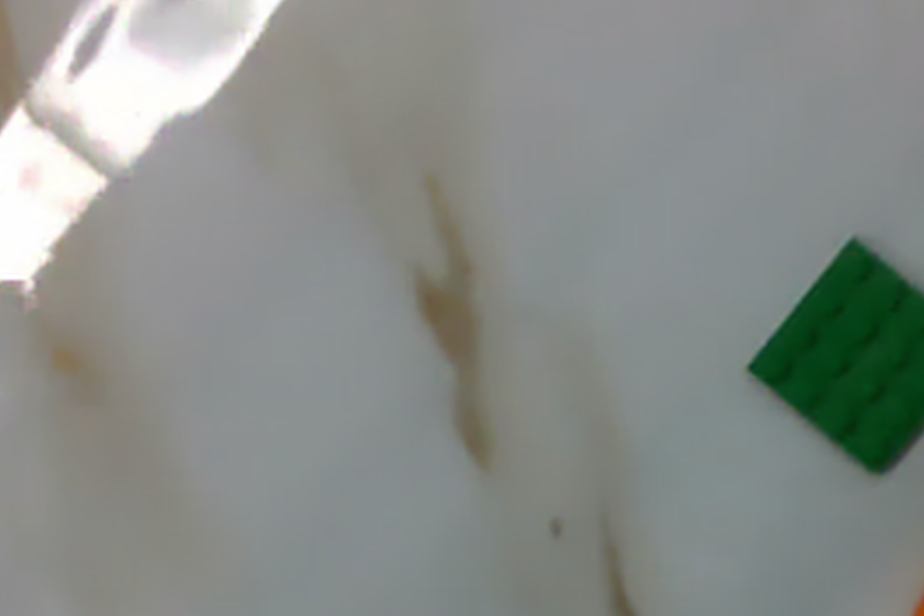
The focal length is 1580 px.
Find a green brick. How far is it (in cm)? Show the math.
Position in the image: (869, 355)
Edges: (815, 422), (919, 295)
Size in the image = √((919 − 815)² + (422 − 295)²) = 164 px
Real size ≈ 3.0 cm
Distance from the camera = focal length × real size / size in the image = 1580 × 3.0 / 164 = 28.9 cm
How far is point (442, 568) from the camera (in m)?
0.315
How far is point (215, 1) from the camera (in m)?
0.306
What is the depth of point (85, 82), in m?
0.313
